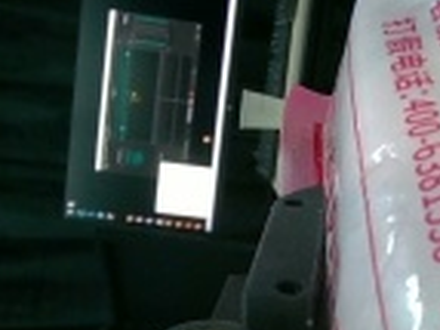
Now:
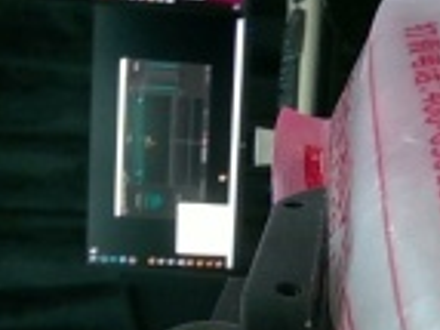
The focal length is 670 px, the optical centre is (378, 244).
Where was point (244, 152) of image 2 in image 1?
[230, 115]
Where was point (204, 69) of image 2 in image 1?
[194, 27]
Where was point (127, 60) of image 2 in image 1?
[116, 12]
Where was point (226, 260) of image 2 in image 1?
[205, 223]
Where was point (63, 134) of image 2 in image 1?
[46, 83]
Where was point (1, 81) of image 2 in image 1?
out of view
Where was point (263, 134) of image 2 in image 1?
[249, 96]
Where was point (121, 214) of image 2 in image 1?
[101, 169]
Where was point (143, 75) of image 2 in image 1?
[131, 29]
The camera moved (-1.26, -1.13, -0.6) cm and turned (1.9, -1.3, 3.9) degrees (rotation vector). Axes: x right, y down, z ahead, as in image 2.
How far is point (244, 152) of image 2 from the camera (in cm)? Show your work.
Match in image 1: (230, 115)
Lens distortion: small
Without the rotation = (230, 115) rotated by (-1.9, 1.3, -3.9) degrees = (239, 148)
Disparity in x = 239 - 244 = -5 px, too small to triangulate
Estimated depth ≈ 204.2 cm
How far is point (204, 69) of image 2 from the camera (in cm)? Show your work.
Match in image 1: (194, 27)
Lens distortion: small
Without the rotation = (194, 27) rotated by (-1.9, 1.3, -3.9) degrees = (199, 65)
Disparity in x = 199 - 204 = -5 px, too small to triangulate
Estimated depth ≈ 201.6 cm
